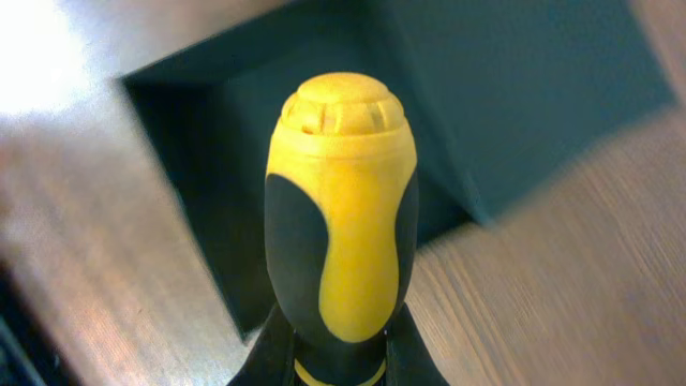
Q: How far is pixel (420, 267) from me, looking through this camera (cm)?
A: 31.7 cm
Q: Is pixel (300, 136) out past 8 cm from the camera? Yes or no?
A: No
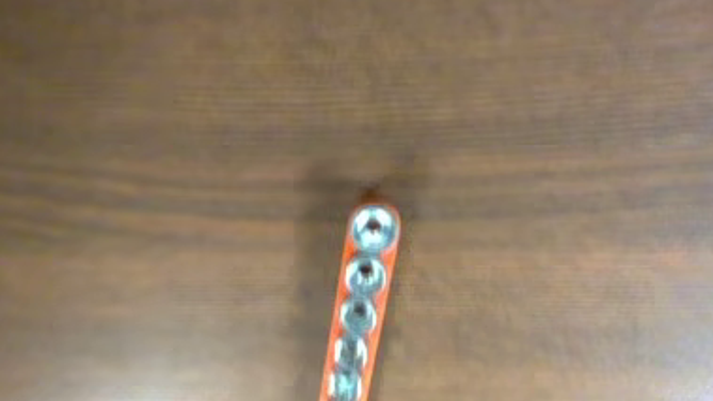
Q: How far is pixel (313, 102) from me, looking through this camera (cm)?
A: 22.2 cm
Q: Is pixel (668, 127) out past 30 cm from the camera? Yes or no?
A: No
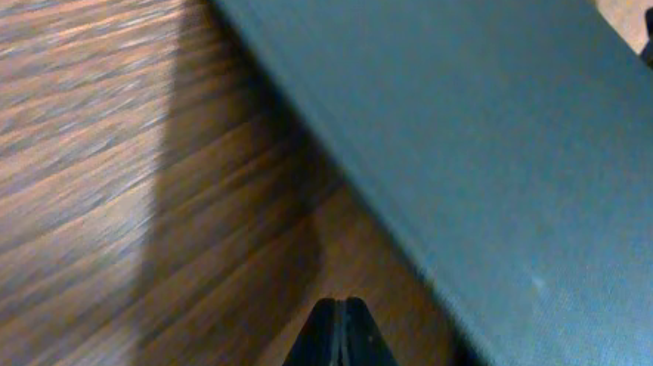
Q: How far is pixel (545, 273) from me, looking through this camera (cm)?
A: 10.1 cm
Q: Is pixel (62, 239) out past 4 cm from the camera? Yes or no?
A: Yes
